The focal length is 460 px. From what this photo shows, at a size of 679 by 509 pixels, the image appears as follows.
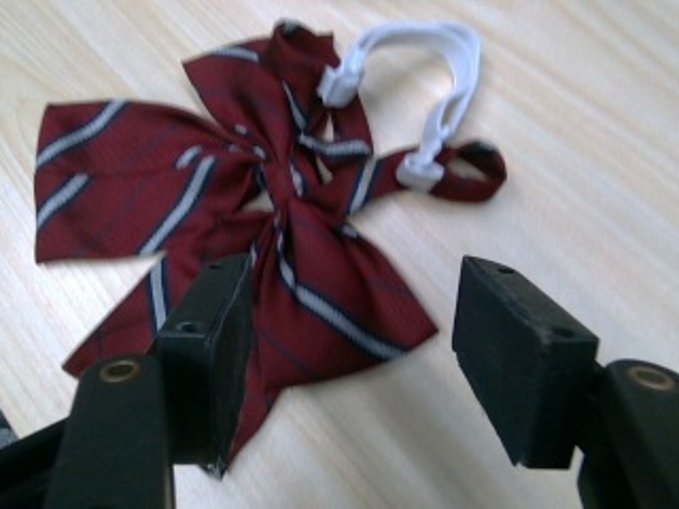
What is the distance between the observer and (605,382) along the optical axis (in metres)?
0.07

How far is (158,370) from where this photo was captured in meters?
0.07

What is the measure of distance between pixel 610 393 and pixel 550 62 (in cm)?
14.7

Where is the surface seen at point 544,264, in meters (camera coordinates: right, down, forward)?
(0.067, 0.003, 0.157)

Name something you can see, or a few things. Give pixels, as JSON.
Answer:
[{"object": "bow tie", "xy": [317, 287]}]

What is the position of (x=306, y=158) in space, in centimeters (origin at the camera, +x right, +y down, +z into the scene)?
(-1.1, -3.3, 15.7)

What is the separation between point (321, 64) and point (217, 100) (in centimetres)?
4.2

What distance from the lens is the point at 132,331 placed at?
144mm

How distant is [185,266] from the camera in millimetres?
152

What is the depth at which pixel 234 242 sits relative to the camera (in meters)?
0.15

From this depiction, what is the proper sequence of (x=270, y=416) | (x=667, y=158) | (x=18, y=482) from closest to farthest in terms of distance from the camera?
(x=18, y=482)
(x=270, y=416)
(x=667, y=158)

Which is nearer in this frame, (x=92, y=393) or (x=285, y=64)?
(x=92, y=393)

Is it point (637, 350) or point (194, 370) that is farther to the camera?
point (637, 350)

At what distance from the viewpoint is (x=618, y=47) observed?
17.6 centimetres

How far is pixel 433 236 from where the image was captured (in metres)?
0.16

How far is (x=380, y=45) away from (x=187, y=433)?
0.15m

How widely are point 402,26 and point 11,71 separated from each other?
0.521 ft

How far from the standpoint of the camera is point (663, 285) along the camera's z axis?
155 mm
